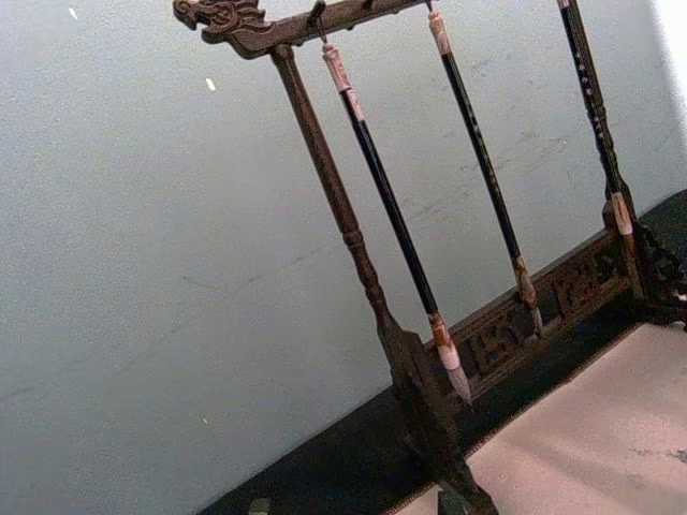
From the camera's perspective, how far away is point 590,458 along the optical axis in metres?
0.225

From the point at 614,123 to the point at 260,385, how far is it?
20.03 inches

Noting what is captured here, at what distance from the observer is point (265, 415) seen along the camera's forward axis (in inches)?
16.38

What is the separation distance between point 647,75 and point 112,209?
24.23 inches

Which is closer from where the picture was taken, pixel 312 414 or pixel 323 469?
pixel 323 469

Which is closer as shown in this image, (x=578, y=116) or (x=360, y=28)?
(x=360, y=28)

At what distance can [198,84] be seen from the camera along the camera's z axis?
0.350 meters

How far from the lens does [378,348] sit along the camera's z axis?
44.6 cm

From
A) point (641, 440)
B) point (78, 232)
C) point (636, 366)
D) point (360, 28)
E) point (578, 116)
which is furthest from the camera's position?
point (578, 116)

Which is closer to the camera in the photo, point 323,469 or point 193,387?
point 323,469

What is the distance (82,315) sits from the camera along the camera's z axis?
0.349m

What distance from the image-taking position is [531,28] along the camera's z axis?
449mm

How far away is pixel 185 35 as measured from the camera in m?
0.341

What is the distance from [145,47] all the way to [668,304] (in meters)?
0.450

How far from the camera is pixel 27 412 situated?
0.347 metres

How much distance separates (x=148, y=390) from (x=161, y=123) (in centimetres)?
23.3

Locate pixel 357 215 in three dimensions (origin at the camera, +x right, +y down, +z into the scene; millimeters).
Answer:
(12, -35, 416)

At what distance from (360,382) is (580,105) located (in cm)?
40.3

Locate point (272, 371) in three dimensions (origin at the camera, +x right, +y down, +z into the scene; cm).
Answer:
(-7.1, 11.8, 41.2)

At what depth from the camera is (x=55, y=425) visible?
14.01 inches

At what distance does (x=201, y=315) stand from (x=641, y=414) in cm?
33.3

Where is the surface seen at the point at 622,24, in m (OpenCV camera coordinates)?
(0.323, -0.265, 0.488)

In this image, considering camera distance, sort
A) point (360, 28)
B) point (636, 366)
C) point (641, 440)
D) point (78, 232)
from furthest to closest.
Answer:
point (360, 28) > point (78, 232) > point (636, 366) > point (641, 440)
